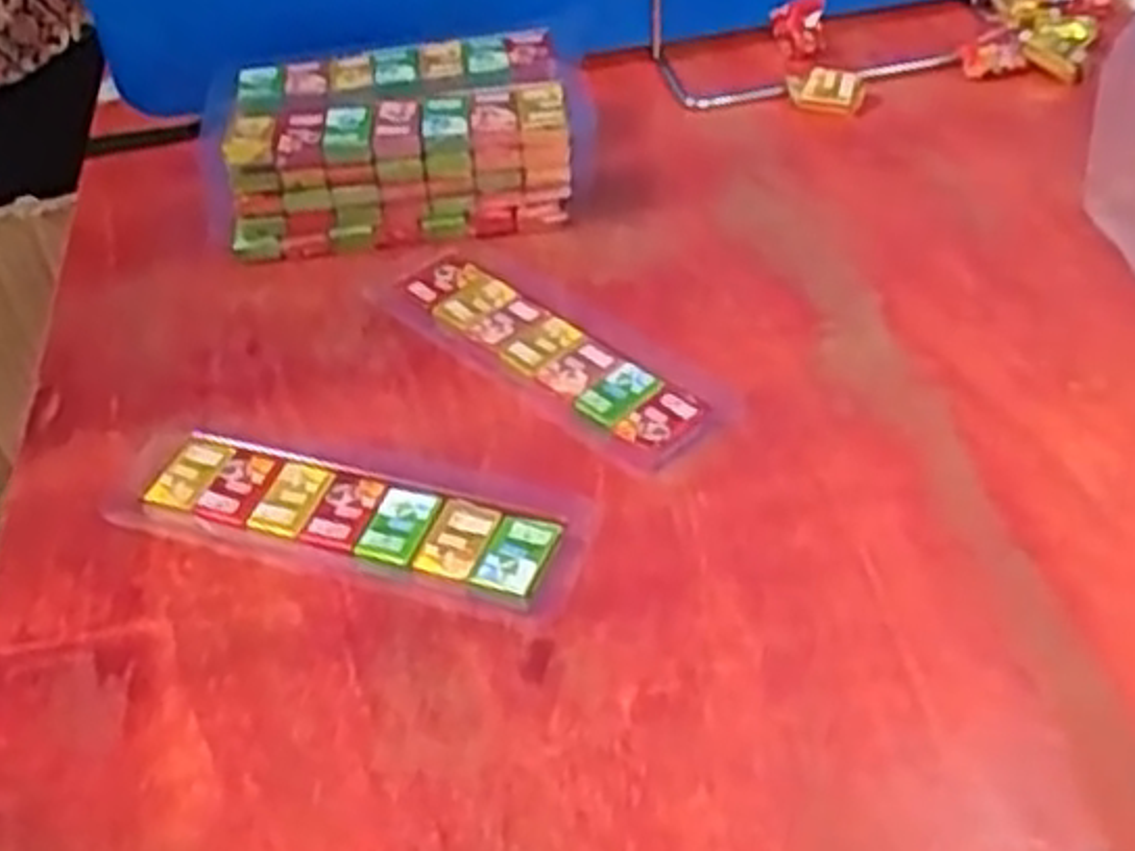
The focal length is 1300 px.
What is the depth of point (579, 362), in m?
0.417
